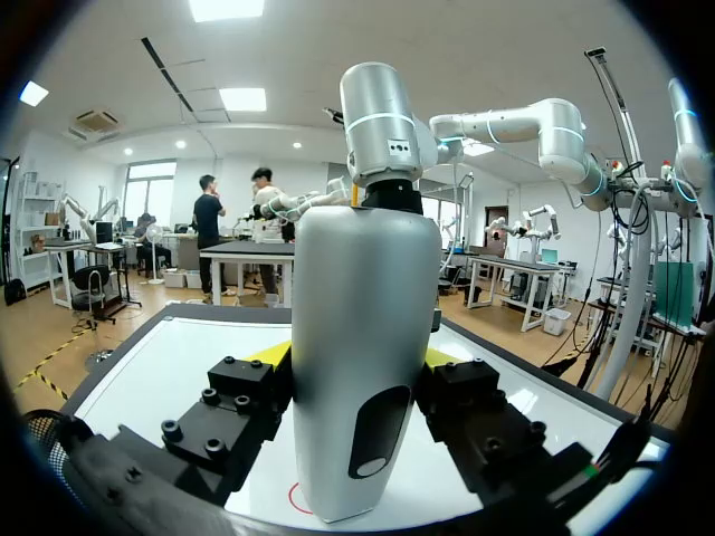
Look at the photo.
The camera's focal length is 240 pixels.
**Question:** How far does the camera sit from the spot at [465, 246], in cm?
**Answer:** 411.0 cm.

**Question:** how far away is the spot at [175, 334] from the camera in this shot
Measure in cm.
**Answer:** 30.0 cm.

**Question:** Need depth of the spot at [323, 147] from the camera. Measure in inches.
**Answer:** 162.3 in.

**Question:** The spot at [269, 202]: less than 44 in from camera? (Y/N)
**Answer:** N.

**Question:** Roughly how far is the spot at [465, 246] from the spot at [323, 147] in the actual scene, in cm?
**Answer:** 327.2 cm.

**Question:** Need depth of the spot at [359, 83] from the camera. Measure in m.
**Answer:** 0.262 m.

